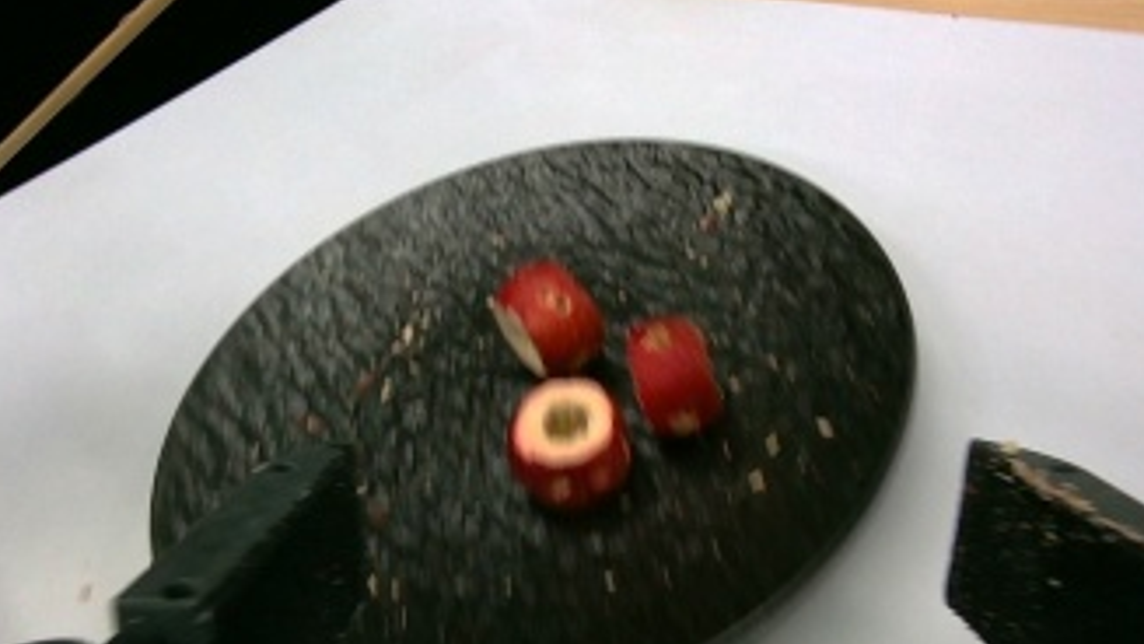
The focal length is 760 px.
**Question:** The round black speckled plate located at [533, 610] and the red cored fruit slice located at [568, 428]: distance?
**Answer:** Close to 43 mm.

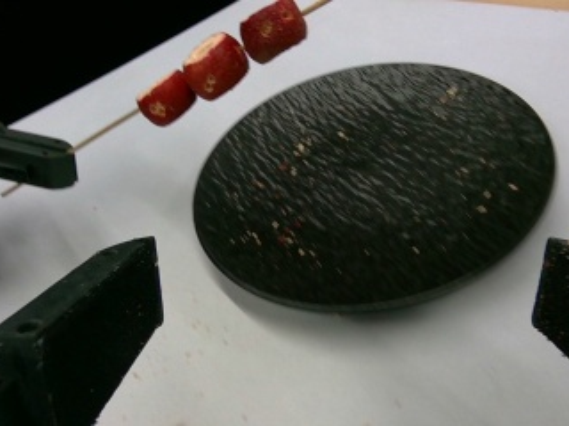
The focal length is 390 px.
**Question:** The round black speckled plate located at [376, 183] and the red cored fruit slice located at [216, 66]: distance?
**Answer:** Close to 111 mm.

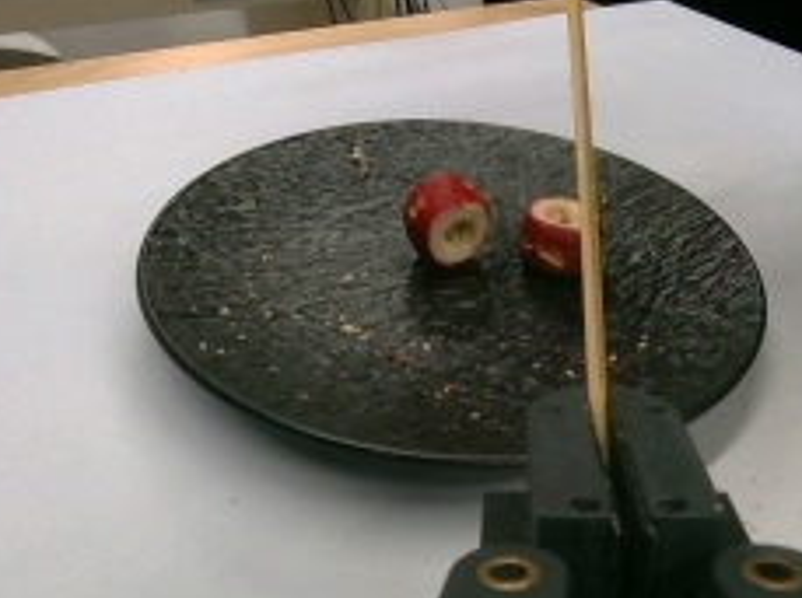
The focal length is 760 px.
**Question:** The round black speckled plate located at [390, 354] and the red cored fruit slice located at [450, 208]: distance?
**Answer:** Close to 59 mm.

